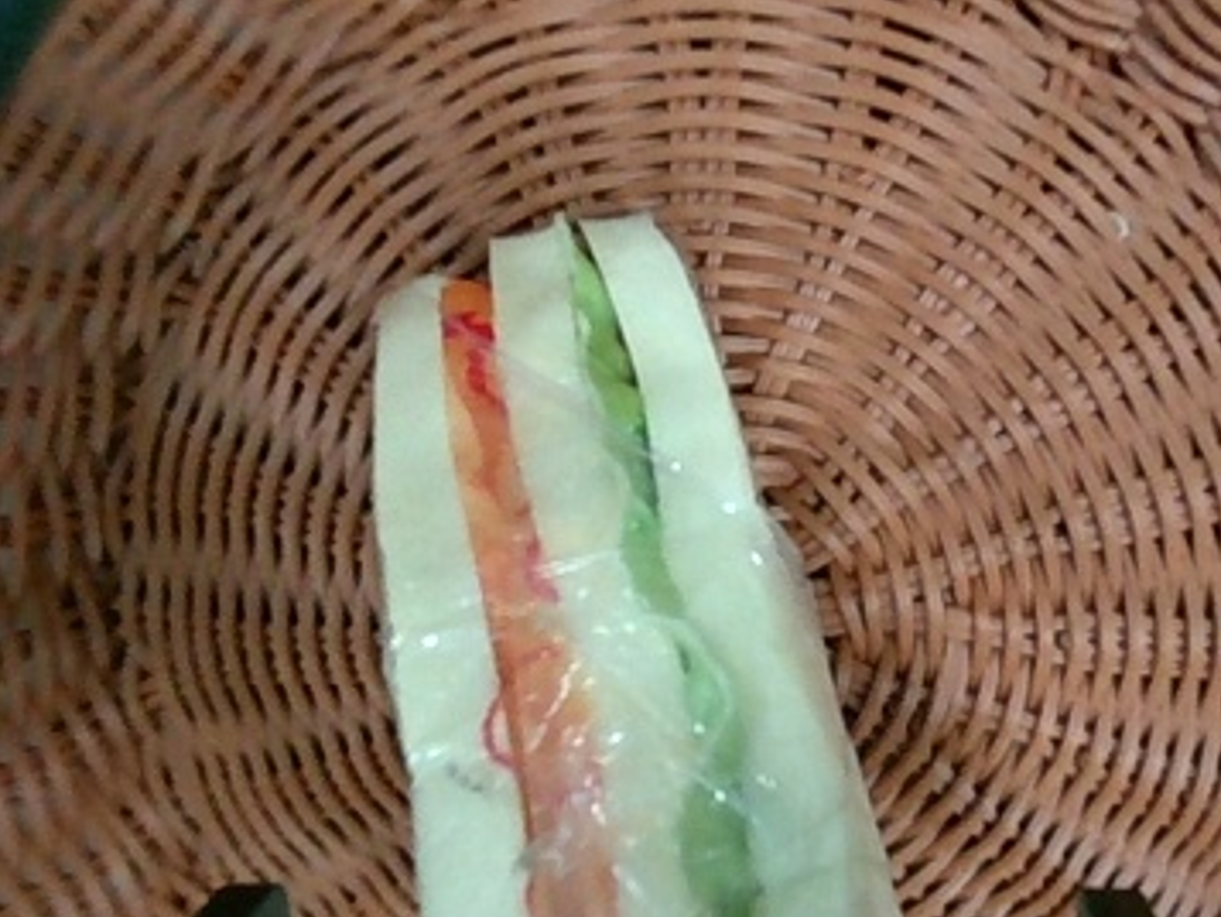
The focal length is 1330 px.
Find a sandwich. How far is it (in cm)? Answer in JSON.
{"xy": [631, 812], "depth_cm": 14.6}
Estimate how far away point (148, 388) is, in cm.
22.6
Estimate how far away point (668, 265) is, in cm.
19.6
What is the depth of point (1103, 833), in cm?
22.7
